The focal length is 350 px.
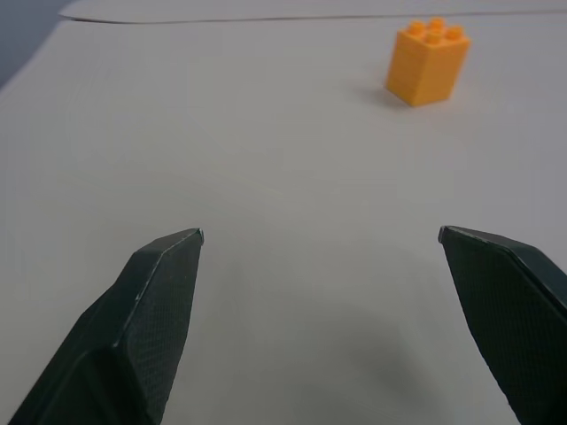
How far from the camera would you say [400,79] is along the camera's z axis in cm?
20.7

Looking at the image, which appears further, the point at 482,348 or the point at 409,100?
the point at 409,100

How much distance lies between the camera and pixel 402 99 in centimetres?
21.0

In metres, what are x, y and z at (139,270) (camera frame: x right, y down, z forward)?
(-0.028, 0.011, 0.068)

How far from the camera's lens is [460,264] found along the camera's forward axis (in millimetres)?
91

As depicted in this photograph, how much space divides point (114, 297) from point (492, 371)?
0.263 ft

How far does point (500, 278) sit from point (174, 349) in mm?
72

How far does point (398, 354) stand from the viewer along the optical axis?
0.298 ft

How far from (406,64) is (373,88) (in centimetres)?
2.6

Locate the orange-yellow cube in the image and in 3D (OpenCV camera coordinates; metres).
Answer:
[427,63], at (0.079, -0.082, 0.189)

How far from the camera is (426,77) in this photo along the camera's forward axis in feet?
0.638

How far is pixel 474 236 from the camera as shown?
0.085m

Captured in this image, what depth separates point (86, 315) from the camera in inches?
2.37

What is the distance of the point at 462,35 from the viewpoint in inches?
7.53

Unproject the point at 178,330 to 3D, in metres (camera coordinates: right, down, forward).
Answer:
(-0.024, 0.027, 0.079)

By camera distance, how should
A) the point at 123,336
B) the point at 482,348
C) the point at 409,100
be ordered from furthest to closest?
the point at 409,100, the point at 482,348, the point at 123,336

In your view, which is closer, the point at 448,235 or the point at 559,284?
the point at 559,284
